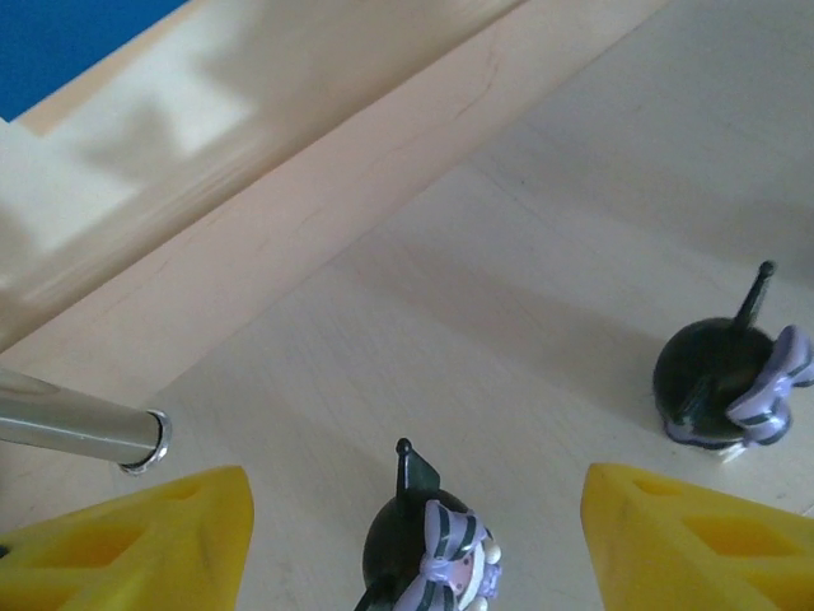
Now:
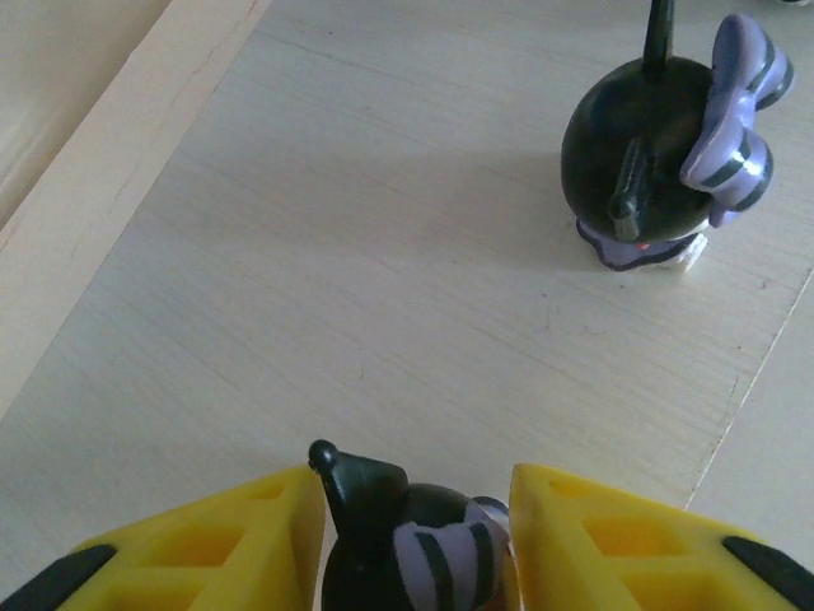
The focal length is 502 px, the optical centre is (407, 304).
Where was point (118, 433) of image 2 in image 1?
[274, 407]
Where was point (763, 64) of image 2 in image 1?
[803, 362]
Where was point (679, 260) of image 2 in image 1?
[720, 453]
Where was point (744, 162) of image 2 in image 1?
[771, 417]
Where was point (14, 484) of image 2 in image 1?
[190, 411]
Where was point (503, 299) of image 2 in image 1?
[583, 427]
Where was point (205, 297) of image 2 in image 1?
[368, 336]
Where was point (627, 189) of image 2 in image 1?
[687, 409]
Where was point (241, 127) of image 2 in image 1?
[433, 225]
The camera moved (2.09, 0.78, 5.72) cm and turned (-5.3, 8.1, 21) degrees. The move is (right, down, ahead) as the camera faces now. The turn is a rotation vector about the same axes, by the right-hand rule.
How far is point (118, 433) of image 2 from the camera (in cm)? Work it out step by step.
Same point in image 1: (274, 407)
Lens distortion: small
Without the rotation = (274, 407) rotated by (5.3, -8.1, -21) degrees = (239, 418)
Shift in x = 239 - 118 = 121 px
Pixels from centre = 239 - 407 = -168 px
Depth = (focal length * move right - pixels from centre * move ahead) / shift = (502 * 2.09 - (-168) * 5.72) / 121 = (1049.18 - (-960.96)) / 121 = 2010.14 / 121 = 16.6 cm
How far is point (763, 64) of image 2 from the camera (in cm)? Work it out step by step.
Same point in image 1: (803, 362)
Lens distortion: small
Without the rotation = (803, 362) rotated by (5.3, -8.1, -21) degrees = (689, 192)
Shift in y = 192 - 64 = 128 px
Pixels from centre = 192 - 304 = -112 px
Depth = (focal length * move down - pixels from centre * move ahead) / shift = (502 * 0.78 - (-112) * 5.72) / 128 = (391.56 - (-640.64)) / 128 = 1032.2 / 128 = 8.1 cm
